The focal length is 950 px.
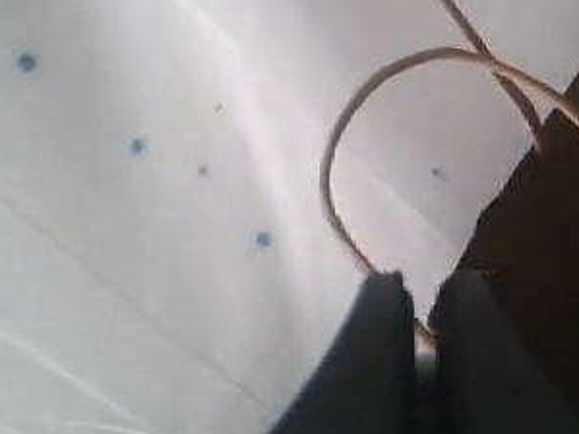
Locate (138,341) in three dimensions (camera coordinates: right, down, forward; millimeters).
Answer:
(-94, 77, 641)

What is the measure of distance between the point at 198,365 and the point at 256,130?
0.163m

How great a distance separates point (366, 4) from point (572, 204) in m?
0.337

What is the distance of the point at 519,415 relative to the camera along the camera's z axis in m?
0.084

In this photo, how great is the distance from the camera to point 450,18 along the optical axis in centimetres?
61.5

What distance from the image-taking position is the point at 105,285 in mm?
620

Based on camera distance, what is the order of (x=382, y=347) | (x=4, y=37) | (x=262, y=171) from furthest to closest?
(x=262, y=171), (x=4, y=37), (x=382, y=347)

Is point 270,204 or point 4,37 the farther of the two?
point 270,204

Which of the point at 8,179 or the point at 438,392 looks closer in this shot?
the point at 438,392

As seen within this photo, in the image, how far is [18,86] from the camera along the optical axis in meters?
0.560

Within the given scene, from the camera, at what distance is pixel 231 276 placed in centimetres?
64.6

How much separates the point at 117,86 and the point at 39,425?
0.217 metres

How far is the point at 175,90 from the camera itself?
0.588 meters

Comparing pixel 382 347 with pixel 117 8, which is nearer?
pixel 382 347

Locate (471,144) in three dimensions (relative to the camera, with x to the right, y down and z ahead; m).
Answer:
(0.125, -0.049, 0.649)

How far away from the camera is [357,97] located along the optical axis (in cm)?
61.3

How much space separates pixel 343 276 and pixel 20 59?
0.256 meters

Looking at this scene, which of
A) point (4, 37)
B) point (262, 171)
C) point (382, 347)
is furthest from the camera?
point (262, 171)

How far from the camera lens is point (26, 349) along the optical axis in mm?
618

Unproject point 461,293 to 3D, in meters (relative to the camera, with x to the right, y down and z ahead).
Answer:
(0.019, 0.009, 0.108)

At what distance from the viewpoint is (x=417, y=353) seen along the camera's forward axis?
10.3cm

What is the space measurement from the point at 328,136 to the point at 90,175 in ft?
0.485

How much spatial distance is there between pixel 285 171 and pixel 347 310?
11.5 cm
